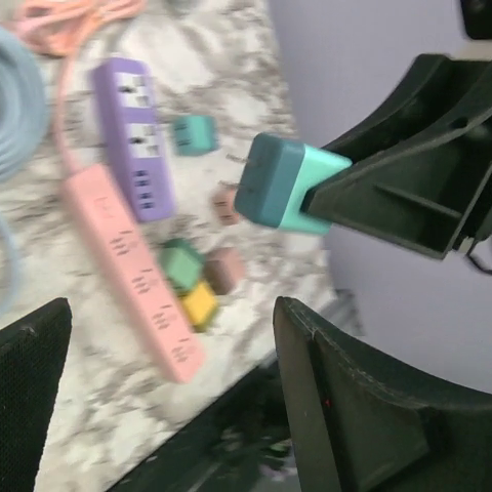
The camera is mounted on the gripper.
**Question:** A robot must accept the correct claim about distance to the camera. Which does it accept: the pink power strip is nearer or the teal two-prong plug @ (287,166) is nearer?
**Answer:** The teal two-prong plug is nearer

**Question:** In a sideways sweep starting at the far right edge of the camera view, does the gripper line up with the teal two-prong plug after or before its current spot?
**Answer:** Before

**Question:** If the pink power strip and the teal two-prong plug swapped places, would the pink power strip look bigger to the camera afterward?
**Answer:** Yes

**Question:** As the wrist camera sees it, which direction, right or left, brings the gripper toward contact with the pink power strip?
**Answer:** Left

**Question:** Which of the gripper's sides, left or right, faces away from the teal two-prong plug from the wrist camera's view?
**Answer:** Left

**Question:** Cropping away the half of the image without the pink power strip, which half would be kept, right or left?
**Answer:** Left

